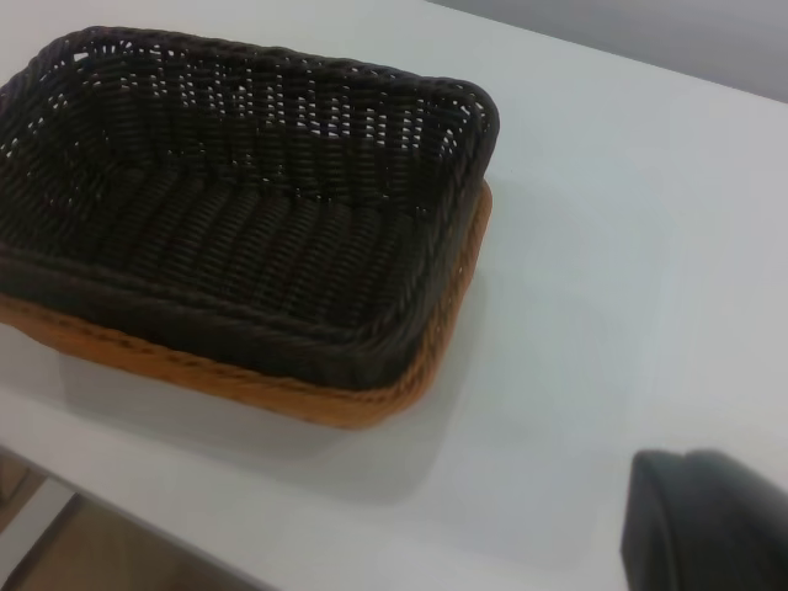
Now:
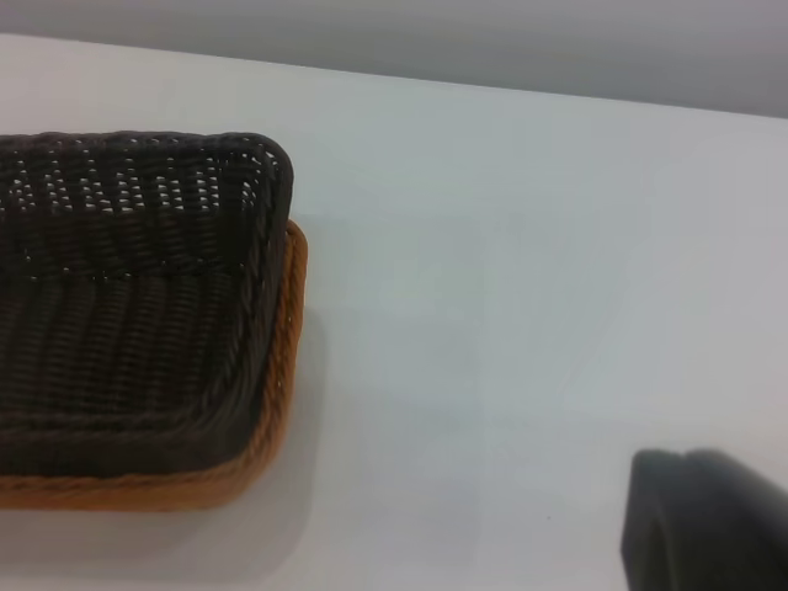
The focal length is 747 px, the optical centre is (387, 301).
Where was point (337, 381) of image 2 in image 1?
[492, 341]
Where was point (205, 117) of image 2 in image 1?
[417, 59]
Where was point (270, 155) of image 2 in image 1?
[479, 107]
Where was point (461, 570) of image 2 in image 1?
[576, 554]
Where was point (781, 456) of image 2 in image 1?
out of view
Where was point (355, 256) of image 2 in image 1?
[535, 224]
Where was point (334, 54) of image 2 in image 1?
[558, 17]
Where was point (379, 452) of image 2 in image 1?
[519, 420]
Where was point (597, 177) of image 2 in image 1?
out of view
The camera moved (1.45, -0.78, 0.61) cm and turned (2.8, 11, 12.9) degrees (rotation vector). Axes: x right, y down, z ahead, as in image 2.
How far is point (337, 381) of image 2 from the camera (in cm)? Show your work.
Same point in image 1: (492, 341)
Lens distortion: small
Corrected for the turn = (492, 341) rotated by (-2.8, -11, -12.9) degrees = (359, 369)
Shift in x = 359 - 337 = 22 px
Pixels from centre = 359 - 387 = -28 px
Depth = (focal length × move right - pixels from centre × move ahead) / shift = (747 × 1.45 - (-28) × 0.61) / 22 = (1083.15 - (-17.08)) / 22 = 1100.23 / 22 = 50.0 cm
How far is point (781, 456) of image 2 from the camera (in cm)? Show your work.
Same point in image 1: out of view, so can't triangulate
Estimated depth ≈ 48.1 cm
